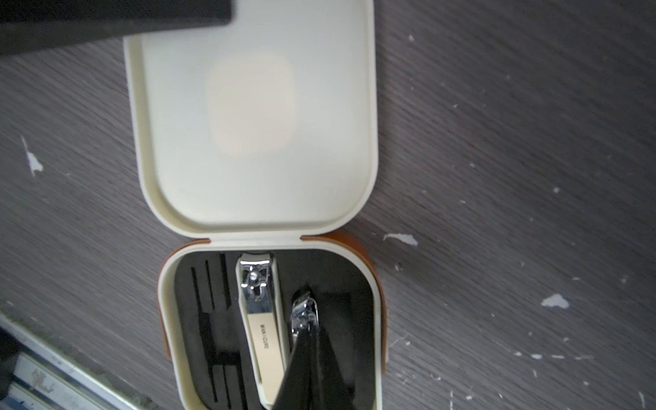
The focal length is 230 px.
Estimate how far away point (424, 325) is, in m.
0.117
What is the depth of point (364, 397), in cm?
6.2
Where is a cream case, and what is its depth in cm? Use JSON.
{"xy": [254, 94], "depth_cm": 10.1}
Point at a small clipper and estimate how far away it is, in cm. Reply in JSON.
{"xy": [254, 265], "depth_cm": 10.3}
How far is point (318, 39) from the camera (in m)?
0.094
